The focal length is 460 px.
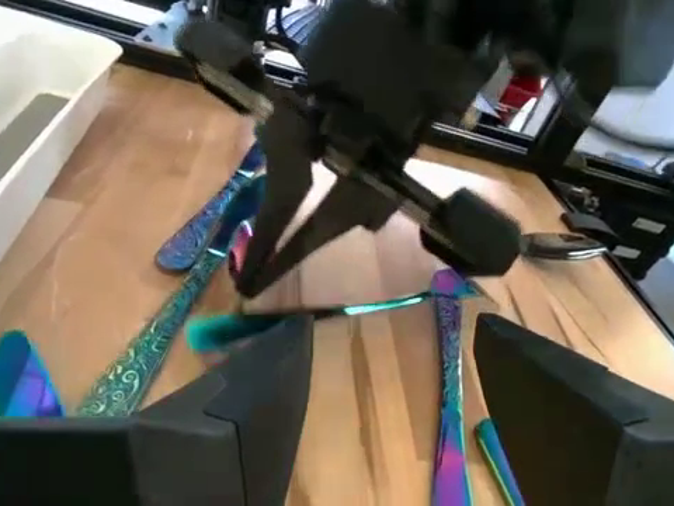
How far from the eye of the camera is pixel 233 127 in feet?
1.260

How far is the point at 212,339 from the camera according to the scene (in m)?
0.212

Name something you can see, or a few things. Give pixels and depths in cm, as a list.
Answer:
- purple-pink handle (445, 380): 23.3 cm

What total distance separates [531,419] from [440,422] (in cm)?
15.1

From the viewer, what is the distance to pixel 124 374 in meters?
0.185

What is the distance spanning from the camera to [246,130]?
0.386 metres

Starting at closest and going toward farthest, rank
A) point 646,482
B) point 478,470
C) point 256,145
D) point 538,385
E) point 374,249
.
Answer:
point 646,482, point 538,385, point 478,470, point 374,249, point 256,145

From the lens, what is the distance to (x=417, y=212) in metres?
0.222

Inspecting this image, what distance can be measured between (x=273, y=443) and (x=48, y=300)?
6.95 inches

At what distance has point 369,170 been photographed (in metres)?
0.214

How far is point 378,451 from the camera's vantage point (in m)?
0.192

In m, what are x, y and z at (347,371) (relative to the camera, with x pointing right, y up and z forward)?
(0.005, -0.058, 0.221)

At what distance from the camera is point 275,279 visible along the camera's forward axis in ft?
0.731

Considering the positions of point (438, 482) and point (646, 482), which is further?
point (438, 482)

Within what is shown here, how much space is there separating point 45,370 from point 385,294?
0.174 meters

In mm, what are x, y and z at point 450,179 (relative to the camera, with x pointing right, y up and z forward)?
(108, 70, 432)

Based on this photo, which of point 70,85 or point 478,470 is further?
point 70,85

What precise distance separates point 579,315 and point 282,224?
229 millimetres
